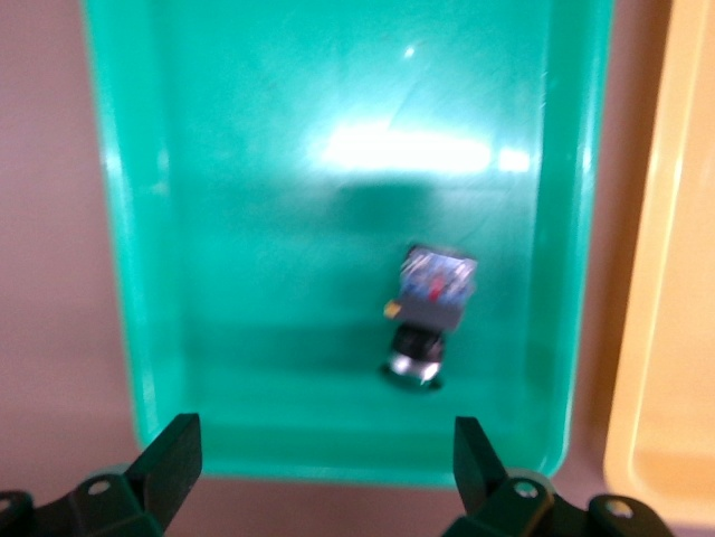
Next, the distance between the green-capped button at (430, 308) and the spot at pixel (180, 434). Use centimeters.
Approximately 13.4 centimeters.
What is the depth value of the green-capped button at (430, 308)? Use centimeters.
Around 22.6 centimeters.
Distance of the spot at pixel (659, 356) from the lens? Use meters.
Its depth is about 0.247 meters.
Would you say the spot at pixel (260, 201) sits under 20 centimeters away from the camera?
No.
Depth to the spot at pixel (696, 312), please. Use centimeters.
It's roughly 24.0 centimeters from the lens.
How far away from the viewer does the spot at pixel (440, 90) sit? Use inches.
Maybe 9.0 inches.
